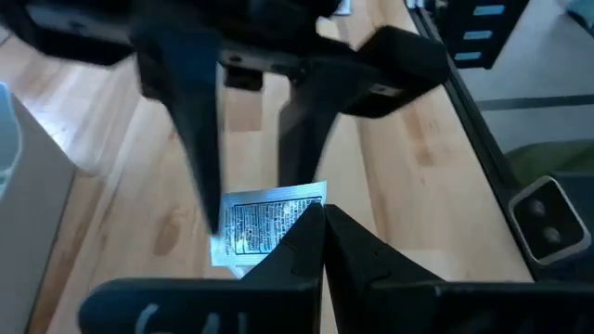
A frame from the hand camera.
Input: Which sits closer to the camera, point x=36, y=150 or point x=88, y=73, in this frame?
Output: Point x=36, y=150.
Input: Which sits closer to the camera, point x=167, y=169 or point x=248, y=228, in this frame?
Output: Point x=248, y=228.
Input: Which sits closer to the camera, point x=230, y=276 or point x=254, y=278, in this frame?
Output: Point x=254, y=278.
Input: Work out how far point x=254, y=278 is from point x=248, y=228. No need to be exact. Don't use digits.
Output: Seventy-two millimetres.
